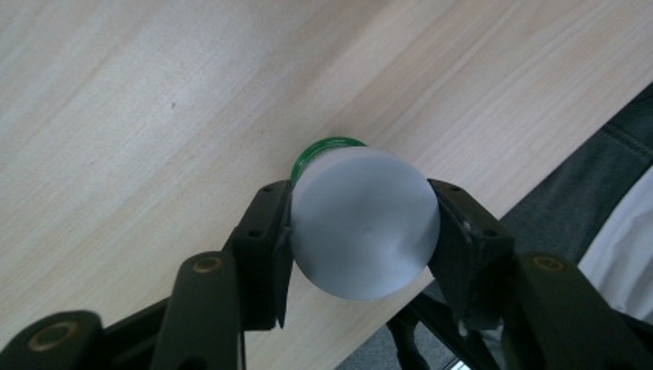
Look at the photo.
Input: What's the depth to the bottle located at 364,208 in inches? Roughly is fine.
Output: 3 inches
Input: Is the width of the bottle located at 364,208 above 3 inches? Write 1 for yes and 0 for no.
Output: 0
